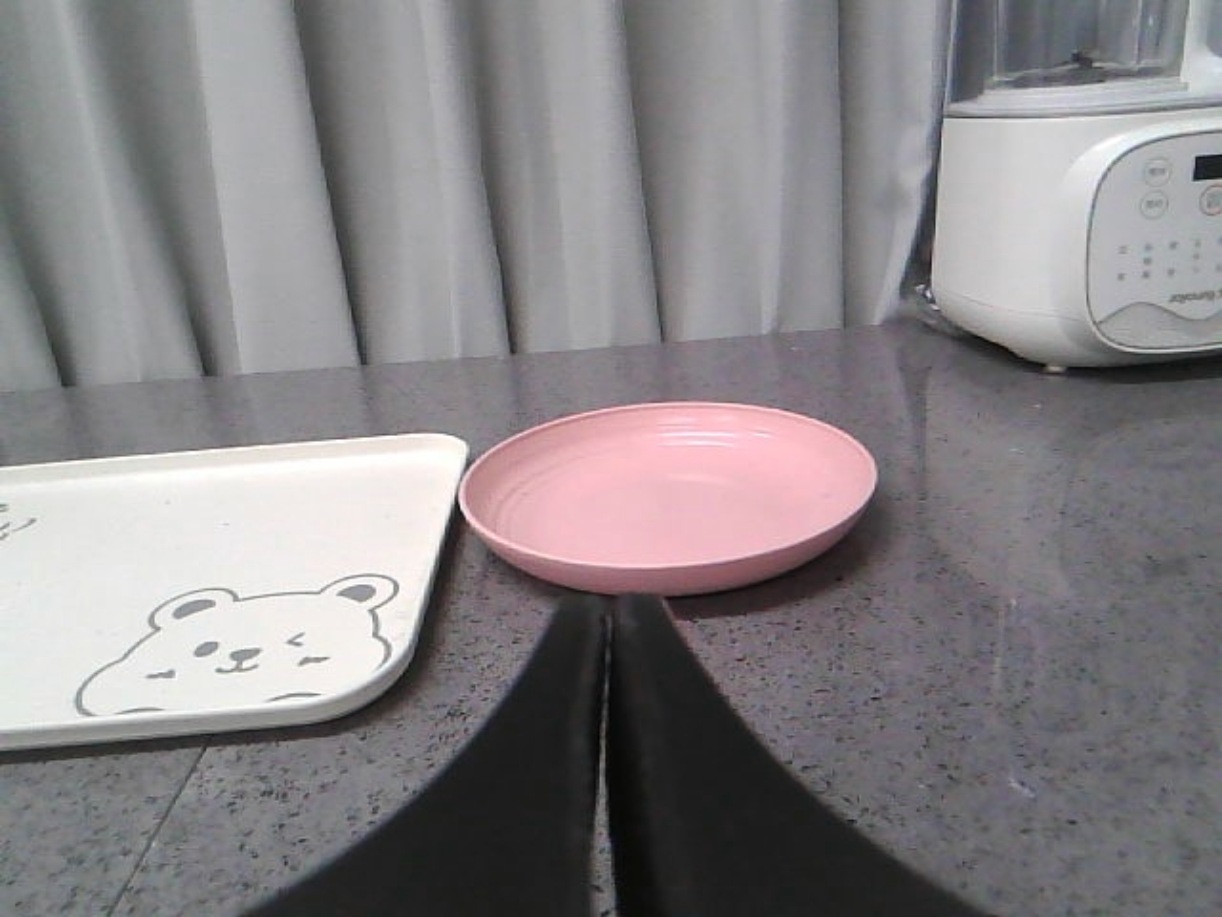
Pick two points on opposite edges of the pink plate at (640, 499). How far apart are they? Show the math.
Real size: about 18.7 cm
Endpoints: (459, 499), (867, 499)
Size in pixels = 867 - 459 = 408 px
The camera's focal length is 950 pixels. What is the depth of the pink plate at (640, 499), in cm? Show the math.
Distance from the camera = focal length * real size / size in pixels = 950 * 18.7 / 408 = 43.5 cm
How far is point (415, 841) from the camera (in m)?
0.067
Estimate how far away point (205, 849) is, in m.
0.284
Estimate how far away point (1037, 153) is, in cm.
59.1
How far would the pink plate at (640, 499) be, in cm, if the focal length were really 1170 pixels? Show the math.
Distance from the camera = focal length * real size / size in pixels = 1170 * 18.7 / 408 = 53.6 cm
